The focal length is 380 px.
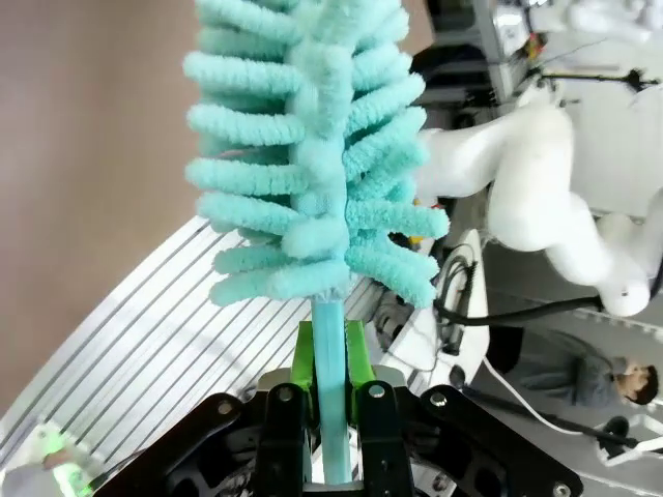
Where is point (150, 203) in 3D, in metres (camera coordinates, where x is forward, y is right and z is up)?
(0.310, -0.164, 0.045)

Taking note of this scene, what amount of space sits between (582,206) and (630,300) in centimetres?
21.3

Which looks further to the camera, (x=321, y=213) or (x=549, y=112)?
(x=549, y=112)

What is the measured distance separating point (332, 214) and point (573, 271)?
65.4cm

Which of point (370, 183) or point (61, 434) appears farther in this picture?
point (61, 434)

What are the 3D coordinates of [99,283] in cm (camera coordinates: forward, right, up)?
(28.6, -20.4, -2.6)

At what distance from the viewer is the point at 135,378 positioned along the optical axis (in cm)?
45.9

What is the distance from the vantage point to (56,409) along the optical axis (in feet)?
1.208

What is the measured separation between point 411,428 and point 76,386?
0.481 metres

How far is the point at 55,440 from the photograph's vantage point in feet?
1.184

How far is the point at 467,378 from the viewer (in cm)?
118.3

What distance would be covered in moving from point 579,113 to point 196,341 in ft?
9.598

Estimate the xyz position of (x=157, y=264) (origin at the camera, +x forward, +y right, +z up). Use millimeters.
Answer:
(467, -234, -14)

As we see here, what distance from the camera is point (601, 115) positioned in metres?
2.201

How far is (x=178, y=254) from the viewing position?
0.486 metres

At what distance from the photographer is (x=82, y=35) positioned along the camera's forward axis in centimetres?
22.3

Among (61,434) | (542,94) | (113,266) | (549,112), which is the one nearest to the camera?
(113,266)

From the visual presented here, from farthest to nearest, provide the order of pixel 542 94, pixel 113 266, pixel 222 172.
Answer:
pixel 542 94 → pixel 113 266 → pixel 222 172

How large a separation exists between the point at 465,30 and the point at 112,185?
154.4 cm

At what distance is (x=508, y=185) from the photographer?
46.8cm

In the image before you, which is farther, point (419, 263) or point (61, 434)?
point (61, 434)

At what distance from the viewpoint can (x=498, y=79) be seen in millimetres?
1375

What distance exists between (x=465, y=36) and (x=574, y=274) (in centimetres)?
121.2
